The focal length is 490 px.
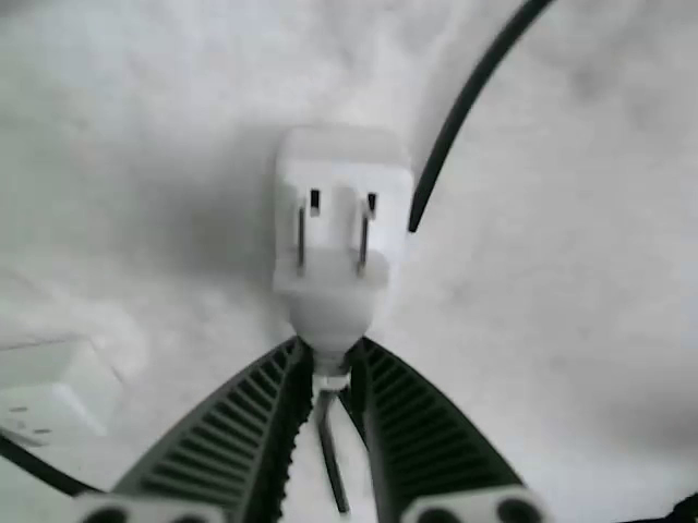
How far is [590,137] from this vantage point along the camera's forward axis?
132 mm

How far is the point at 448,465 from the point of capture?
8.7 cm

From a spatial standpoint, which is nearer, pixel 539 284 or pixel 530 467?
pixel 539 284

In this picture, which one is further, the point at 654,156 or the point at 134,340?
the point at 134,340

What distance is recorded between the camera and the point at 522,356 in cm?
17.6

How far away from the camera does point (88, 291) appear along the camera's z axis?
157 mm

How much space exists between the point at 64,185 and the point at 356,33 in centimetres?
8.9

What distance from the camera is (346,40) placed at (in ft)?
0.388

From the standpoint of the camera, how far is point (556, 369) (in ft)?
0.591

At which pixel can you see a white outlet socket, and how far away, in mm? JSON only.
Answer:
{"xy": [343, 179], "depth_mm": 116}

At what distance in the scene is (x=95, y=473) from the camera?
0.213 m

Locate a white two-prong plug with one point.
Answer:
[334, 295]

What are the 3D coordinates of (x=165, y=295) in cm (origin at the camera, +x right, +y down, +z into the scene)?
(-6.0, 1.1, 15.9)

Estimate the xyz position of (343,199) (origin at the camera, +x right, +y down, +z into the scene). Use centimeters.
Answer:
(-0.2, -1.5, 11.7)

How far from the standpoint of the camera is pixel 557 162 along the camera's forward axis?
13.6 centimetres

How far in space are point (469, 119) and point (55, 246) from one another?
0.412ft

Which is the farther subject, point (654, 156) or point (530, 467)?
point (530, 467)

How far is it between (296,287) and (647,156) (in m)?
0.102

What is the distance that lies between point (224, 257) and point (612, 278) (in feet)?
0.402
